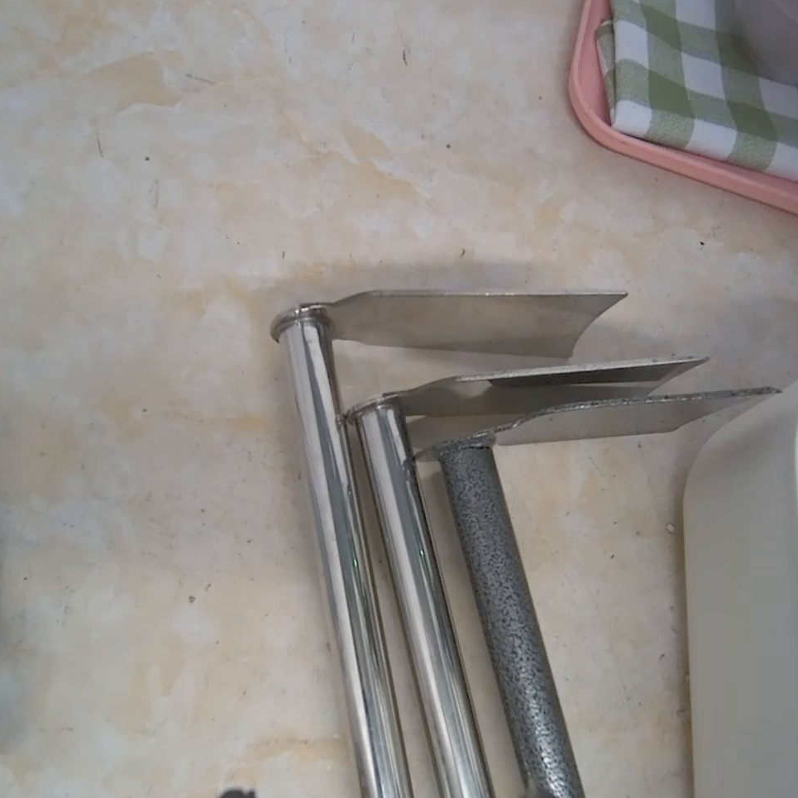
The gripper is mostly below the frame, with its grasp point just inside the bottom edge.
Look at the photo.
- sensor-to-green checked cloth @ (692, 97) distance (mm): 287
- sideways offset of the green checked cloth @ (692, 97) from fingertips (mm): right by 169
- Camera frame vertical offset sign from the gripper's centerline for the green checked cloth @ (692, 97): up
